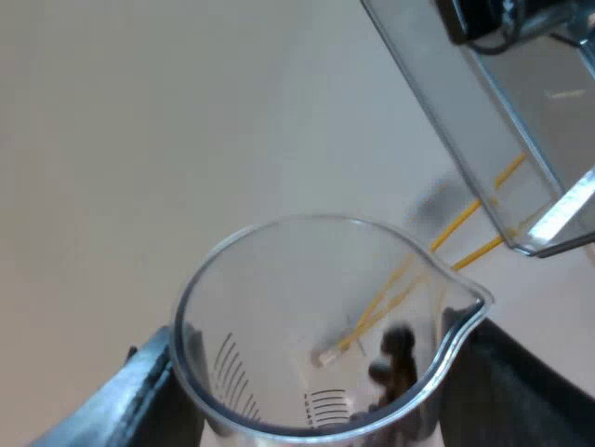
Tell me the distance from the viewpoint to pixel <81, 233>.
about 0.921 m

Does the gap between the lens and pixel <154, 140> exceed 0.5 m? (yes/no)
yes

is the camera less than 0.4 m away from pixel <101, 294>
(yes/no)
no

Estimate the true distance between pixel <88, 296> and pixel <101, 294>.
about 0.021 m

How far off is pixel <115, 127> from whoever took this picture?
about 0.926 m

